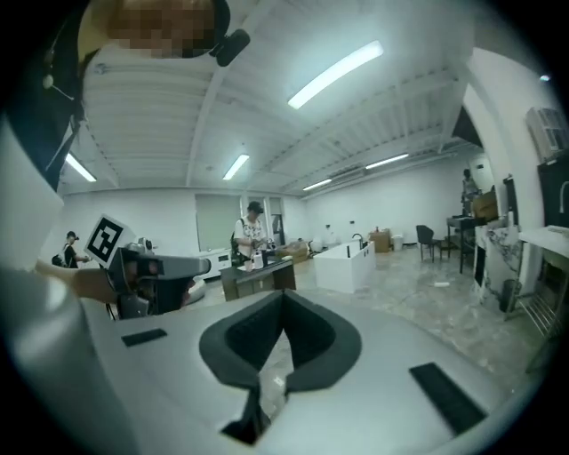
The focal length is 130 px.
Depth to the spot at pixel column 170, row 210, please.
285 cm.
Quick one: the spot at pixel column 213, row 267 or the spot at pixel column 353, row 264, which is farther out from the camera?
The spot at pixel column 213, row 267.
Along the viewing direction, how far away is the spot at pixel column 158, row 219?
263 cm.
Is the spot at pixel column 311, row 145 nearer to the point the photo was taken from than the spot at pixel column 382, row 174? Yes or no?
Yes.
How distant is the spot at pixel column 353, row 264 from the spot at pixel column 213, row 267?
310 cm.
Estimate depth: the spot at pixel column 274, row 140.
227 cm.
